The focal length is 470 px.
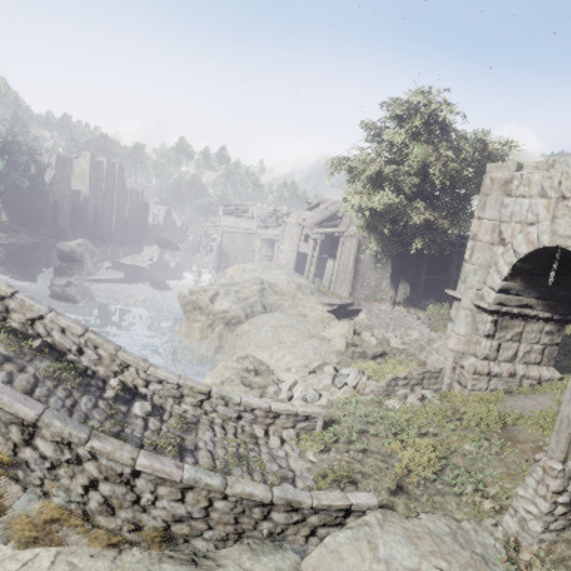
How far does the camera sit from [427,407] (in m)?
11.8

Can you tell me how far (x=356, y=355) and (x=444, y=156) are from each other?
13.5 meters

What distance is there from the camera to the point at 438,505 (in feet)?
27.1

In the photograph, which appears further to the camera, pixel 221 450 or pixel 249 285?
pixel 249 285

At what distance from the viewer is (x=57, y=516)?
6874 mm

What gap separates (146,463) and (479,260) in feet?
32.6

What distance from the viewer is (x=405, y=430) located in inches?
431

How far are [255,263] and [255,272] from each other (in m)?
1.37

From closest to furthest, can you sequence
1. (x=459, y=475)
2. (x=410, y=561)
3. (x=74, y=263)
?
(x=410, y=561), (x=459, y=475), (x=74, y=263)

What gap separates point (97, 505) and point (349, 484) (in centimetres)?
464

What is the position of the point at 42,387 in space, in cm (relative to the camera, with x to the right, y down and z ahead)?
(-414, 181, 853)

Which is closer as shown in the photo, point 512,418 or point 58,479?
point 58,479

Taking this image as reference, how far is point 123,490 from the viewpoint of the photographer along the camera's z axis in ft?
23.0

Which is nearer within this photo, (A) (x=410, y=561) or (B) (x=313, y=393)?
(A) (x=410, y=561)

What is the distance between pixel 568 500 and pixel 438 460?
313 centimetres

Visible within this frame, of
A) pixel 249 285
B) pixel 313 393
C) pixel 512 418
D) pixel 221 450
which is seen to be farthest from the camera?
pixel 249 285

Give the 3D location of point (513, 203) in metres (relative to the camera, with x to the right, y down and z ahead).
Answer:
(5.93, -2.08, 12.01)

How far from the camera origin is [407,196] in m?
29.1

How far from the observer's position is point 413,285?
3775 centimetres

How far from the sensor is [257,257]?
65742 mm

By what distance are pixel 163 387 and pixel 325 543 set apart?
5.20 m

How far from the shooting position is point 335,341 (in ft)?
60.0

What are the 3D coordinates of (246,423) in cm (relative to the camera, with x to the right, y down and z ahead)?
(-88, 331, 1114)
